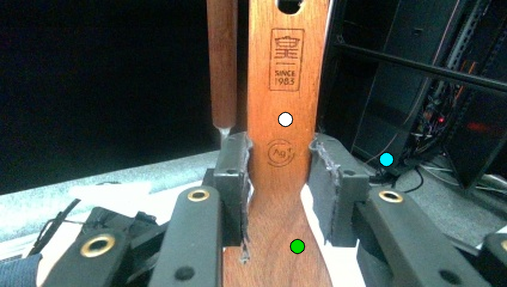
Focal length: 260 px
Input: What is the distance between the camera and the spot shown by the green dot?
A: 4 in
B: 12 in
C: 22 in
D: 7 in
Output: A
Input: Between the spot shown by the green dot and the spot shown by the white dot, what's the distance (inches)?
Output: 2 in
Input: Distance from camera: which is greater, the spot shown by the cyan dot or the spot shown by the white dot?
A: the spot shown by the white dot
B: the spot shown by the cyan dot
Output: B
